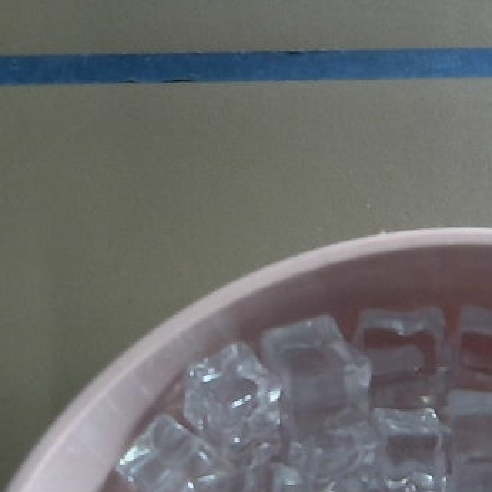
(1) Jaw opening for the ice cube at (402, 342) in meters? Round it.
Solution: around 0.02m
